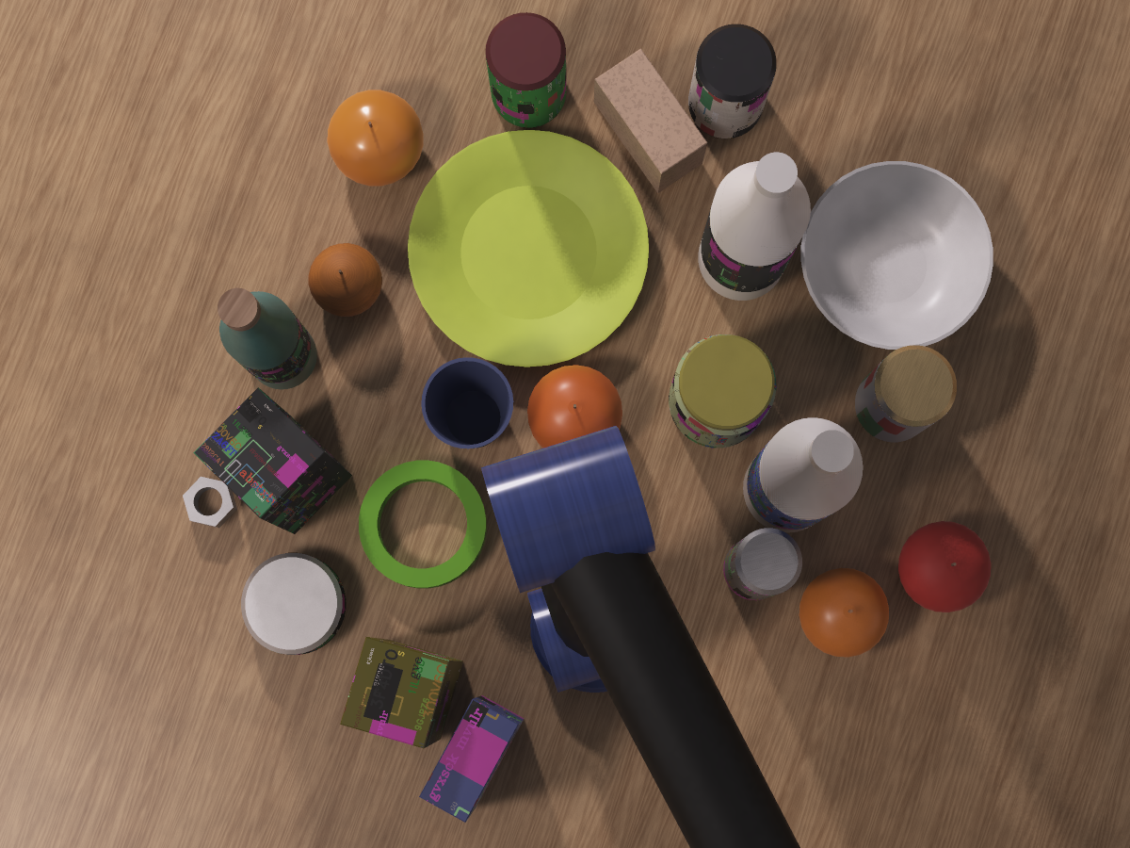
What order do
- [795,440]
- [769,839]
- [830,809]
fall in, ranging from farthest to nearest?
1. [830,809]
2. [795,440]
3. [769,839]

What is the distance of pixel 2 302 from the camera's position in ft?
5.663

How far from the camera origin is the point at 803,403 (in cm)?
171.2

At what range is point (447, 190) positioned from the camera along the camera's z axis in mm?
1719

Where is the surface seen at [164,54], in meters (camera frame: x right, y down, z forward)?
(-0.353, -0.326, 1.752)

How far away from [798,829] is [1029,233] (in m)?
0.551

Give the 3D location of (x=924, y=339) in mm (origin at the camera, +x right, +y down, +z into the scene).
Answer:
(304, -71, 1680)

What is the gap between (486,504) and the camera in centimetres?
170.3

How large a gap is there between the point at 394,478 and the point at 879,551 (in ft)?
1.373

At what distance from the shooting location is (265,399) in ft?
4.993

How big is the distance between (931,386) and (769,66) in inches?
11.52

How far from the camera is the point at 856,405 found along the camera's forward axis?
5.571 ft

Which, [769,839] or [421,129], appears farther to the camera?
[421,129]

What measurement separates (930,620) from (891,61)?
0.489 meters

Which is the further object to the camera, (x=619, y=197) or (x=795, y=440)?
(x=619, y=197)

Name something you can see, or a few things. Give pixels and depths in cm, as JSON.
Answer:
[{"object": "bowl", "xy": [896, 254], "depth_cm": 172.3}, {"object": "box", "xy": [401, 693], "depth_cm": 149.5}]

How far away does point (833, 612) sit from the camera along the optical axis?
162.4cm

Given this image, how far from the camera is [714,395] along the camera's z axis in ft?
5.221
